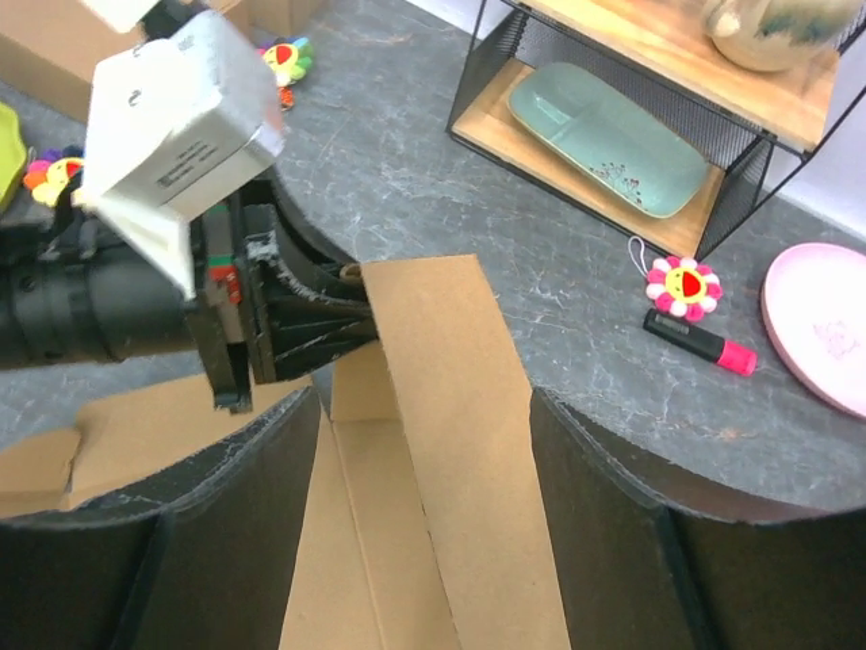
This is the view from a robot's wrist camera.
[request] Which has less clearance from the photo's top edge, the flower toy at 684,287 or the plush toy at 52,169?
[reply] the plush toy
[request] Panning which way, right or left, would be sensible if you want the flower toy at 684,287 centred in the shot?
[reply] right
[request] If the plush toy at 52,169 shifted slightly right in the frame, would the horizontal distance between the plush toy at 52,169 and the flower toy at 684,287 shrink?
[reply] yes
